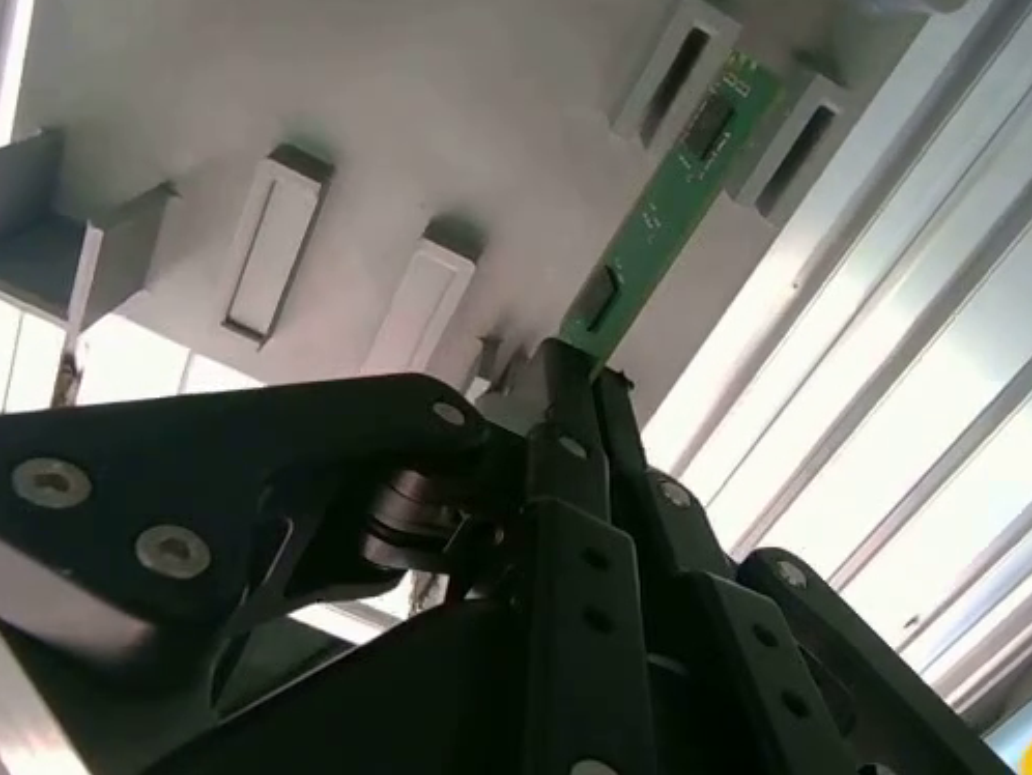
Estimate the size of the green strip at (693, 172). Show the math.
True size ≈ 6.4 cm
Opposite edges: (580, 347), (761, 68)
Size in the image = √((761 − 580)² + (347 − 68)²) = 333 px
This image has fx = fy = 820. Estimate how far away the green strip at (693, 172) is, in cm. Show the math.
Distance from the camera = focal length × true size ÷ size in the image = 820 × 6.4 ÷ 333 = 15.8 cm
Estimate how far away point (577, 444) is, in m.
0.13
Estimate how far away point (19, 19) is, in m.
0.22
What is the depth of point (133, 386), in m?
0.28
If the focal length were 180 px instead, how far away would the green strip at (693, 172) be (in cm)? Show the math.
Distance from the camera = focal length × true size ÷ size in the image = 180 × 6.4 ÷ 333 = 3.5 cm
